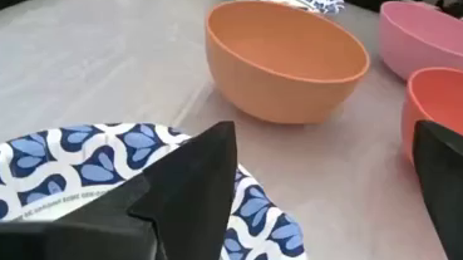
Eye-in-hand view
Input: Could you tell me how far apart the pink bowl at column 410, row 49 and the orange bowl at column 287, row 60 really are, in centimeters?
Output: 15.4
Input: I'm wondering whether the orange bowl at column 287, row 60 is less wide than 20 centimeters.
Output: Yes.
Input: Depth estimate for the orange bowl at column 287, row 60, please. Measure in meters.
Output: 0.440
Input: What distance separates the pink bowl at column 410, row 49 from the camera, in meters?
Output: 0.484
